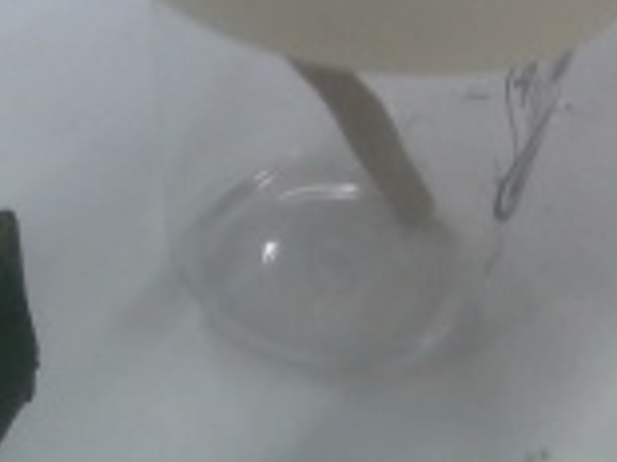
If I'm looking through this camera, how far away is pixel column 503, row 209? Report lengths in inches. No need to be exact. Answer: 9
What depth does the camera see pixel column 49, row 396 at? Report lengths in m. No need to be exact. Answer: 0.17
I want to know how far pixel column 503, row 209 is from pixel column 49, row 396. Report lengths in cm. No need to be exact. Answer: 12
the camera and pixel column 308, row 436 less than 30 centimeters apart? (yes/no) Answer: Yes.
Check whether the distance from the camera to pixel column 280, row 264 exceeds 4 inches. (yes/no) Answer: Yes.
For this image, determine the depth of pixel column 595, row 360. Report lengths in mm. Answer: 188
